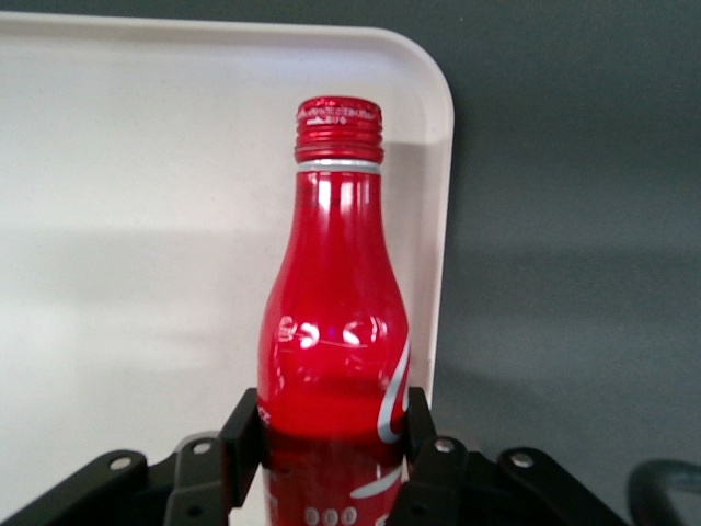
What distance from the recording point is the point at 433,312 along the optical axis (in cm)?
18.3

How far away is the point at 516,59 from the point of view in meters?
0.176

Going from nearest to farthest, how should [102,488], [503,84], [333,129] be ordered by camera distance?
[102,488]
[333,129]
[503,84]

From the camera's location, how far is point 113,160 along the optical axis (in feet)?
0.604

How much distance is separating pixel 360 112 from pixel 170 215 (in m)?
0.108

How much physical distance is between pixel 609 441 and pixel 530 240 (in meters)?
0.101

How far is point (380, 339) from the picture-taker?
4.75 inches

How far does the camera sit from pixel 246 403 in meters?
0.136

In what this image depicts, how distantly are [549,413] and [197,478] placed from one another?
0.529ft

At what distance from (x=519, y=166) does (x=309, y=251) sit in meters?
0.109

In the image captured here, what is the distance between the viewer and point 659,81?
0.574ft

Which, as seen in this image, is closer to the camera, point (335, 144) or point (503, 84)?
point (335, 144)

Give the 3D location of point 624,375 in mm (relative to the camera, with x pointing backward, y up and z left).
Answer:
(-190, -51, -122)

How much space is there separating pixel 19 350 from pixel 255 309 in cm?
11.4

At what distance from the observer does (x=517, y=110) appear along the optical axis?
0.584ft

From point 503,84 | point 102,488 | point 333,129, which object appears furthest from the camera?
point 503,84

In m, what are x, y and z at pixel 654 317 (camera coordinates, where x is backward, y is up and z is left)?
(-0.186, -0.024, -0.133)

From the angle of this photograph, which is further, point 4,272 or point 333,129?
point 4,272

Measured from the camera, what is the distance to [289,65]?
0.583 feet

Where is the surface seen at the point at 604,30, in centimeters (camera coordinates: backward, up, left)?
(-17.3, 9.7, -10.3)

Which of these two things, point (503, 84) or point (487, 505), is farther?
point (503, 84)

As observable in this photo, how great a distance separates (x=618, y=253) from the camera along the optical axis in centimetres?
18.4

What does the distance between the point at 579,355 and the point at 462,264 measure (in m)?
0.068
